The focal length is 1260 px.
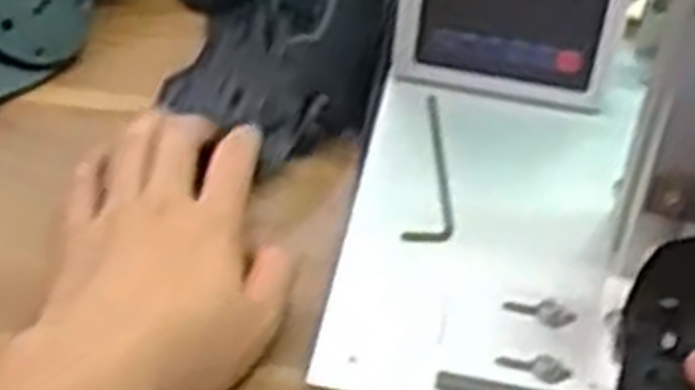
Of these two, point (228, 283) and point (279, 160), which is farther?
point (279, 160)

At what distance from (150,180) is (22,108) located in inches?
5.10

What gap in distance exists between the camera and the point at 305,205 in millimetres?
622

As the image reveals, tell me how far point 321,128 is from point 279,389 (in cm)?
15.7

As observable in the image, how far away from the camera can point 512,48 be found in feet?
2.048

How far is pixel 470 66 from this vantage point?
63.2 centimetres

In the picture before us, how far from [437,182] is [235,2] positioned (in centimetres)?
15.7

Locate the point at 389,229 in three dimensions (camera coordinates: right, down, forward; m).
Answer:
(0.019, 0.015, 0.561)

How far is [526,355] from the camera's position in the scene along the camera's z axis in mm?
498

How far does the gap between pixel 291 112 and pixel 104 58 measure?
0.121 m

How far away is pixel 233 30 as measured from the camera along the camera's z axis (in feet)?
2.151

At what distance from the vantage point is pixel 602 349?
50.2 cm

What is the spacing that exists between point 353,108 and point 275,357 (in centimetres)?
15.9

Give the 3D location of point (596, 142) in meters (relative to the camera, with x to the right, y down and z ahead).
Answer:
(0.120, -0.026, 0.609)

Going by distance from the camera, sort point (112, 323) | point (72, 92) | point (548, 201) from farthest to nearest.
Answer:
point (72, 92), point (548, 201), point (112, 323)

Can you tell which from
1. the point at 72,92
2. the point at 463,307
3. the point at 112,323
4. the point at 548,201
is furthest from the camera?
the point at 72,92

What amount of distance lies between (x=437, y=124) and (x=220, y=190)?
12.5cm

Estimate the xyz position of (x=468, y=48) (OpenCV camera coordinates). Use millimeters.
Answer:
(61, -73, 626)

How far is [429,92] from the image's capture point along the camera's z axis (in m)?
0.641

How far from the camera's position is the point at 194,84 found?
64.2 centimetres

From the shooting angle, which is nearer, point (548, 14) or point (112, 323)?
point (112, 323)

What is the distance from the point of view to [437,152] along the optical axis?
0.603 metres

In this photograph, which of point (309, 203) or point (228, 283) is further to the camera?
point (309, 203)
